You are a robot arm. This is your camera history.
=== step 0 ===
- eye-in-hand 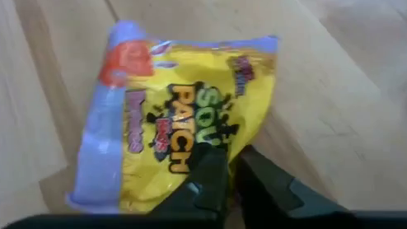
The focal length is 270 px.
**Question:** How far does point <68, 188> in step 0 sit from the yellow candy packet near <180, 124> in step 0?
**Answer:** Roughly 1.5 inches.

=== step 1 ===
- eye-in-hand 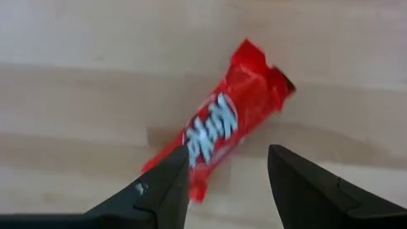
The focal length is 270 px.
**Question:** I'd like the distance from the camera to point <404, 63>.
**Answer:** Roughly 4.7 inches.

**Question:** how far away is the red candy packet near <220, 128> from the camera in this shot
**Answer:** Roughly 5.1 inches.

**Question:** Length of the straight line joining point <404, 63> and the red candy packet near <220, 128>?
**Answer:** Roughly 3.6 inches.

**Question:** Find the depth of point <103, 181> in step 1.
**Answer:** Roughly 7.1 inches.

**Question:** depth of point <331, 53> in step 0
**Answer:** Roughly 3.8 inches.

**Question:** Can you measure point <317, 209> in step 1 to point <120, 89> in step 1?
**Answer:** Roughly 4.6 inches.

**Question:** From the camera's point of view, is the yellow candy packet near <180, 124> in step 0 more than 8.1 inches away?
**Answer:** No.

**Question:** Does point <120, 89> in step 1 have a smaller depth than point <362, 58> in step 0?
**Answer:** No.

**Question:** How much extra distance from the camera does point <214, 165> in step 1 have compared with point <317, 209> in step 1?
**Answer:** Roughly 2.9 inches.

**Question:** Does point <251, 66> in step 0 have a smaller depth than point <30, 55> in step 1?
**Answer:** Yes.

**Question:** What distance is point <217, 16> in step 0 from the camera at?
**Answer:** Roughly 4.0 inches.

